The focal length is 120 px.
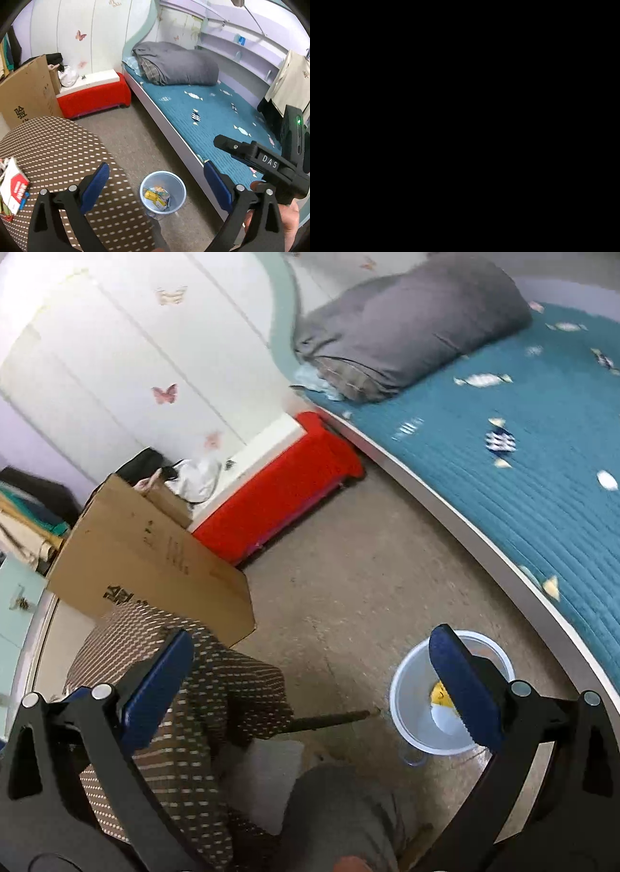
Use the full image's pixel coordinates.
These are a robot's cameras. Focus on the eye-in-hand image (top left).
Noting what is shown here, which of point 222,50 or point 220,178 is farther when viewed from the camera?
point 222,50

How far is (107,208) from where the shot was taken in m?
0.13

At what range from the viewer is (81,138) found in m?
0.21

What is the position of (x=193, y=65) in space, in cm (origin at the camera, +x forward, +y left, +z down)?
(97.5, -35.2, -60.2)

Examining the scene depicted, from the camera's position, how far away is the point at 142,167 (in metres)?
0.93

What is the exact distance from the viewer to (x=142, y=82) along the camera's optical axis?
1.00 metres

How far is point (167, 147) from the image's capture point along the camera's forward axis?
109.7 centimetres

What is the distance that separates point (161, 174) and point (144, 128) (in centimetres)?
65.2

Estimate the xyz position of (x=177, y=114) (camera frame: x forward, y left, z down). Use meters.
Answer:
(0.757, -0.140, -0.098)

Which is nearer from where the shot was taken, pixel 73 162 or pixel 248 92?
pixel 73 162

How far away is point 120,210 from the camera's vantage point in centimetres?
13.6

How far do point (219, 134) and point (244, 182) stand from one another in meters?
0.35

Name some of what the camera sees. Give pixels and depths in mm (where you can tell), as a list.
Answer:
- pale blue trash bin (180, 186): 618 mm
- red-and-white packet (14, 185)
- red bench (93, 98): 1071 mm
- brown dotted table (58, 151): 175 mm
- teal quilt (213, 112): 840 mm
- cardboard box (29, 91)

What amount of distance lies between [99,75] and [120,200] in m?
1.33

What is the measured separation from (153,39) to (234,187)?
1.65 metres

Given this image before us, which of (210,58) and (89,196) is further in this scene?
(210,58)

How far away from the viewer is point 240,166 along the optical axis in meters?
0.52

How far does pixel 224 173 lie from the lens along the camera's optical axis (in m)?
0.49
